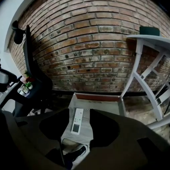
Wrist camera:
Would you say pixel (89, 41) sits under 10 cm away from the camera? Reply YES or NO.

NO

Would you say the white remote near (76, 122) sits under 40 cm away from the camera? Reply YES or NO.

YES

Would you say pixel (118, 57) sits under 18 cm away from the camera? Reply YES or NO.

NO

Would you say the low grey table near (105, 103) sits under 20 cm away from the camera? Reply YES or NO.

NO

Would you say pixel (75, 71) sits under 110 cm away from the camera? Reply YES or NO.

YES

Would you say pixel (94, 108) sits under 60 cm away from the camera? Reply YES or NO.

YES

